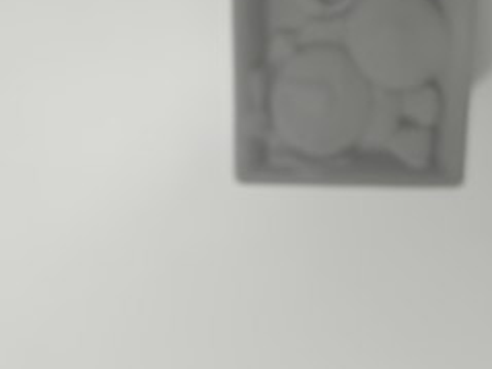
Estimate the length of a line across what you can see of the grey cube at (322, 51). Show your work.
True size ~ 5.3 cm
Edge pixels: (236, 50), (472, 55)
Size in the image = sqrt((472 - 236)**2 + (55 - 50)**2) = 236 px
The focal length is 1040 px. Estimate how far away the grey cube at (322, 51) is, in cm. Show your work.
Distance = focal length * true size / size in the image = 1040 * 5.3 / 236 = 23.4 cm
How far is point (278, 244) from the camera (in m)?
0.30
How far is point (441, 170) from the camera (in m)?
0.24
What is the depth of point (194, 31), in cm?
28.5
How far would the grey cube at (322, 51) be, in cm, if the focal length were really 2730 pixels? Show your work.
Distance = focal length * true size / size in the image = 2730 * 5.3 / 236 = 61.3 cm
